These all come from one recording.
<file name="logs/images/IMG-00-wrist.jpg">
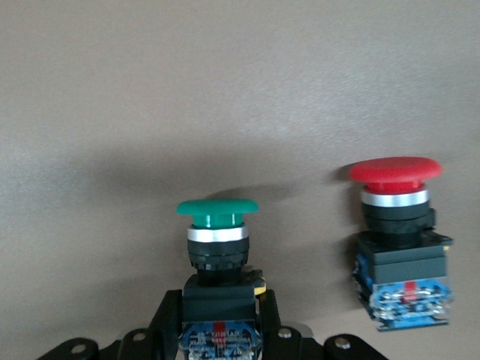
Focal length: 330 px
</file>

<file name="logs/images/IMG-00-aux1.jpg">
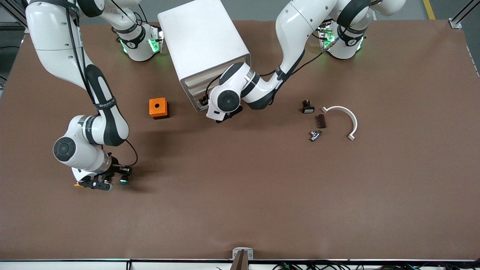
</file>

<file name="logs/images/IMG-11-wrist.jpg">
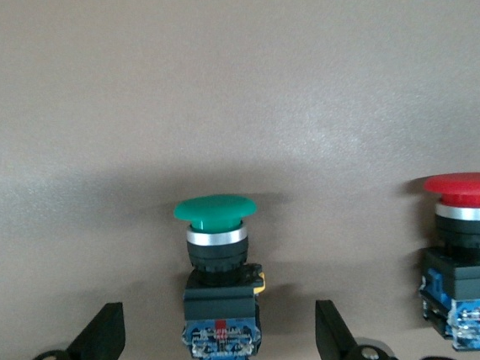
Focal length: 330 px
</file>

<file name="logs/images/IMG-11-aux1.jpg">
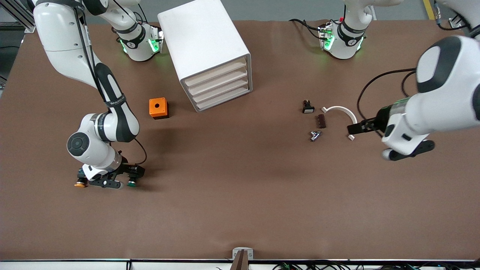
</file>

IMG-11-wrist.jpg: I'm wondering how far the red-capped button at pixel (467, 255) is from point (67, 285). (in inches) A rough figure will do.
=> It's about 8 in.
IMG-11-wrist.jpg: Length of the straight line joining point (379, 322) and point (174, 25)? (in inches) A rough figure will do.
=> I get 7 in.
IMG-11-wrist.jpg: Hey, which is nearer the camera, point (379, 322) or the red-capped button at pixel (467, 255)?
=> The red-capped button at pixel (467, 255) sits closer.
